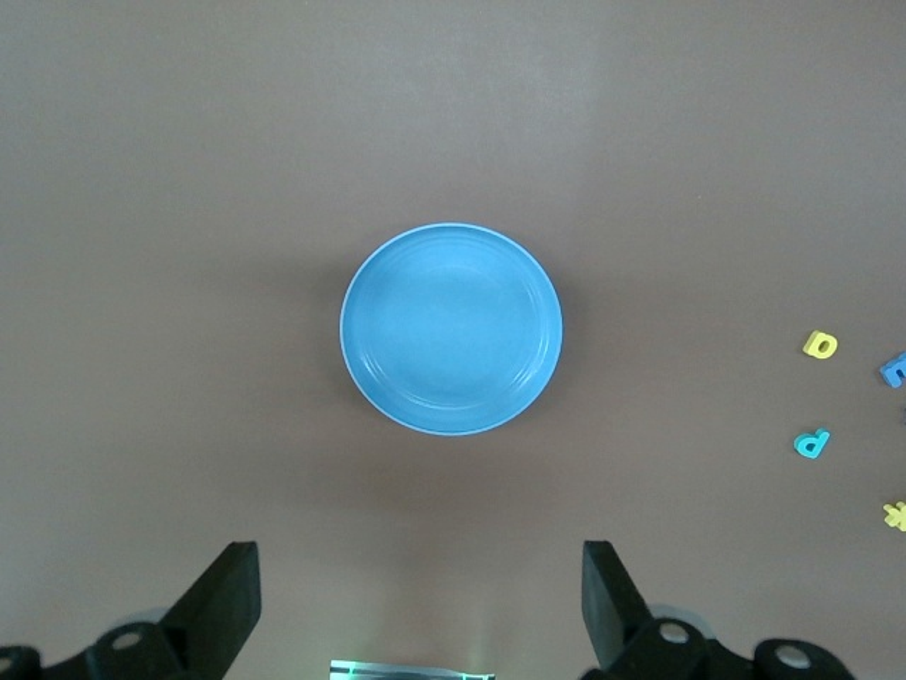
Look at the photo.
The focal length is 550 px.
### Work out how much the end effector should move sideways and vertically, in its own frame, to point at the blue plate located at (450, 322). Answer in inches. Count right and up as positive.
0.1, 2.1

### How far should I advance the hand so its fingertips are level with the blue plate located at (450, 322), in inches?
13.6

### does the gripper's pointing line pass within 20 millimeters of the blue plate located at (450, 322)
no

